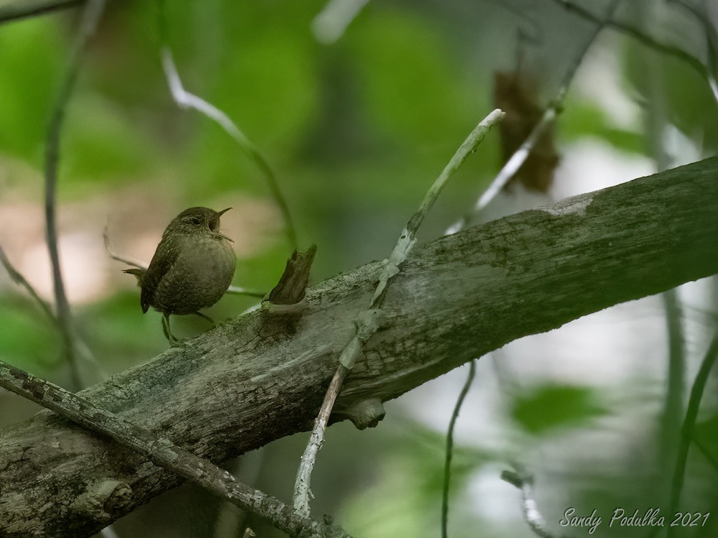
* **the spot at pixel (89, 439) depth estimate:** 54.8 centimeters.
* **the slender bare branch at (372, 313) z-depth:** 56.6 centimeters.
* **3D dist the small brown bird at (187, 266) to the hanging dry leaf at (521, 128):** 33.7 centimeters.
